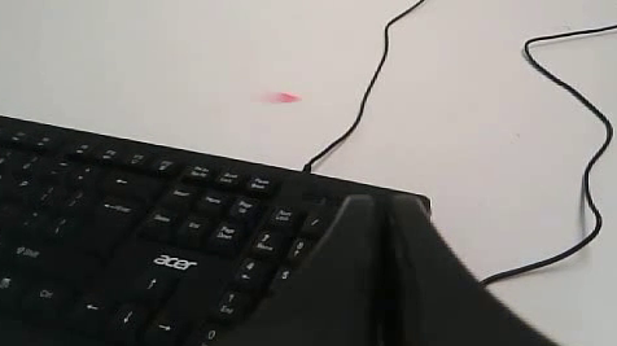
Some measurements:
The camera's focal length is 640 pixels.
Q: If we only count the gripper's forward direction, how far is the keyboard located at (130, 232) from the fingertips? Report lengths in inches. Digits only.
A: 7.4
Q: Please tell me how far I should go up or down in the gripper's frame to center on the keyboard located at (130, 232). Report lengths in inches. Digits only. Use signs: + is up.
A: -4.3
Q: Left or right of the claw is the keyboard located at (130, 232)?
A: left
